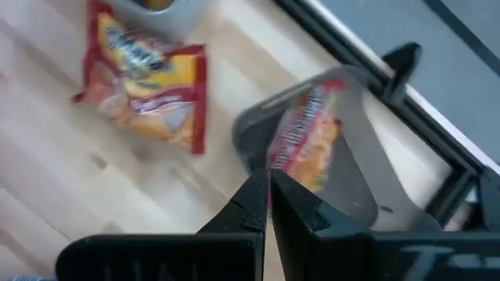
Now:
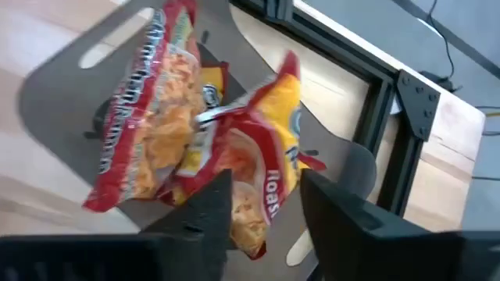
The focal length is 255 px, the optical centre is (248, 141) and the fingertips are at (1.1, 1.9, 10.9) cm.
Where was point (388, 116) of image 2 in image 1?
[463, 201]
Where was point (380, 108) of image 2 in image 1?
[457, 192]
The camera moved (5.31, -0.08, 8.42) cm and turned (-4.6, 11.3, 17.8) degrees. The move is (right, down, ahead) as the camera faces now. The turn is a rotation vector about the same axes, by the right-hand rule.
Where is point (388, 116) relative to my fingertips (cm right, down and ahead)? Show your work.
Same point in image 1: (463, 201)
Lens distortion: small
With the camera's turn undone = (463, 201) rotated by (4.6, -11.3, -17.8) degrees = (392, 122)
Shift in y = 122 - 116 = 6 px, too small to triangulate
Depth by eye ≈ 26.6 cm
Right of the camera ≈ 14.8 cm
Down from the camera ≈ -2.6 cm
From the fingertips = (right, down, depth) - fingertips = (14.8, -2.6, 26.6) - (1.1, 1.9, 10.9) = (13.7, -4.5, 15.7) cm
Between the fingers? no
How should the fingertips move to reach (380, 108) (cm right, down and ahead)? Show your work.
Same point in image 1: (457, 192)
Lens distortion: small
With the camera's turn undone = (457, 192) rotated by (4.6, -11.3, -17.8) degrees = (386, 116)
Shift in y = 116 - 108 = 8 px, too small to triangulate
Depth by eye ≈ 26.6 cm
Right of the camera = (x - centre x) · depth / focal length = (380 - 248) · 26.6 / 255 = 13.8 cm
Down from the camera = (y - centre y) · depth / focal length = (108 - 141) · 26.6 / 255 = -3.4 cm
From the fingertips = (right, down, depth) - fingertips = (13.8, -3.4, 26.6) - (1.1, 1.9, 10.9) = (12.7, -5.3, 15.7) cm
Between the fingers? no
